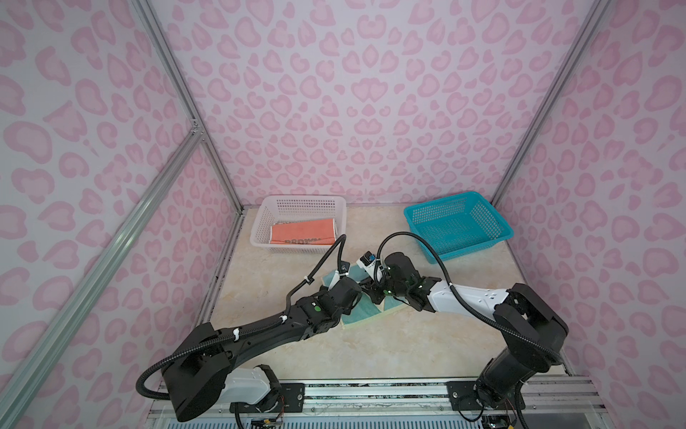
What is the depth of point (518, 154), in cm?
104.2
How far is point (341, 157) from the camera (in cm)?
107.8
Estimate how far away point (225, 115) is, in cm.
93.9
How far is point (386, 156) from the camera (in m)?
1.078
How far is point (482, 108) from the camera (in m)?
0.929
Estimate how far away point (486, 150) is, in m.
1.057
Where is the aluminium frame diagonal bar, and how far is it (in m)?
(194, 135), 0.908 m
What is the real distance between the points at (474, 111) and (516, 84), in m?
0.138
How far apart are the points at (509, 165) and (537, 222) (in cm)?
26.2
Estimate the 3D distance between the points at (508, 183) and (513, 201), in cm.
7.9
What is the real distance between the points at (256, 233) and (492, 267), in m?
0.911
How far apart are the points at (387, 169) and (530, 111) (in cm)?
53.8
